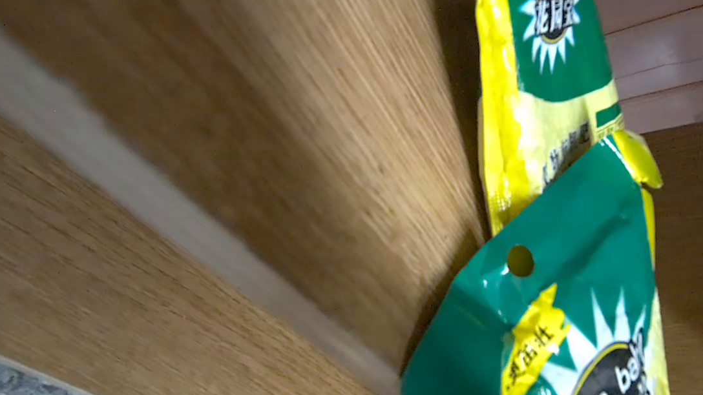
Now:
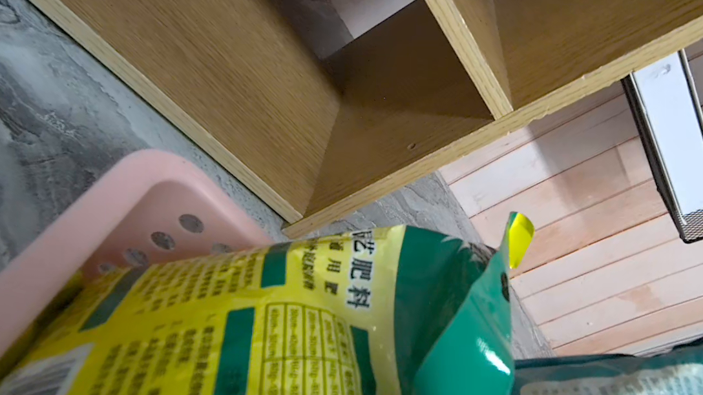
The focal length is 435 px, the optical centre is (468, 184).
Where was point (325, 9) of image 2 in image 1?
hidden
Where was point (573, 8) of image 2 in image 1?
[694, 394]
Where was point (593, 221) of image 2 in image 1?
hidden
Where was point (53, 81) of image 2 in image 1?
out of view
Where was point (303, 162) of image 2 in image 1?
out of view
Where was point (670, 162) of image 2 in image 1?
out of view
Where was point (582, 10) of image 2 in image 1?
out of view
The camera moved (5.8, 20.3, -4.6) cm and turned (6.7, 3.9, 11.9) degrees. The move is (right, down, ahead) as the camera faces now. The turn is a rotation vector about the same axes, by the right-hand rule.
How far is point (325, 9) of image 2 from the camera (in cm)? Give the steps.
In image 1: hidden, so can't triangulate
Depth ≈ 45.7 cm
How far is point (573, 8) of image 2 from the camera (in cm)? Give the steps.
In image 1: (694, 394)
Lens distortion: small, but non-square pixels can throw off triangulation
Depth ≈ 26.5 cm
